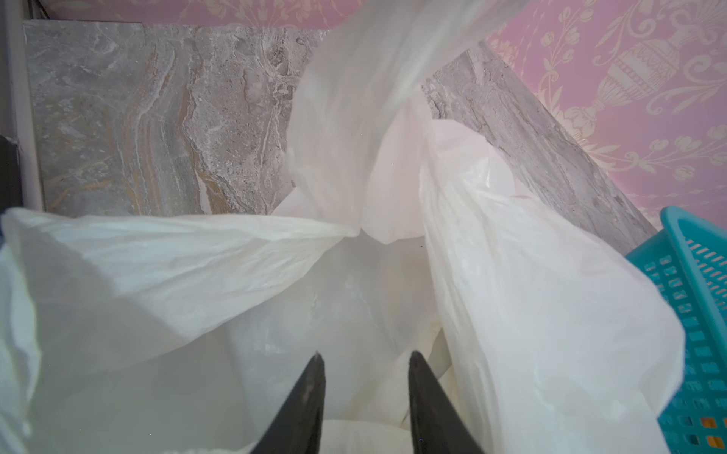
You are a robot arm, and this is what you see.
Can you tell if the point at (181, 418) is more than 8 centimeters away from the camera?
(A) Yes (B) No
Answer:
(A) Yes
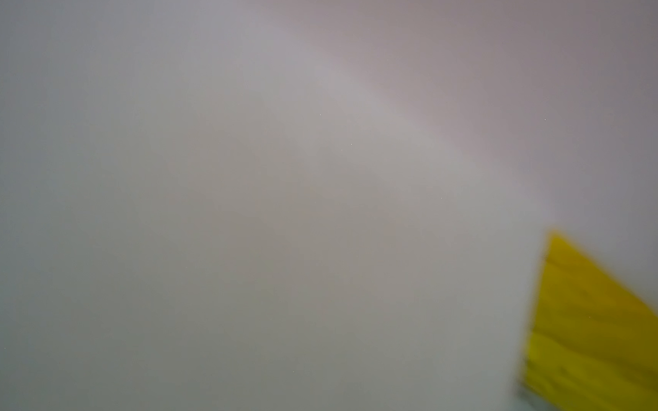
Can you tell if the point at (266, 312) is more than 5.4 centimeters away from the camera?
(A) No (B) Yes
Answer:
(B) Yes
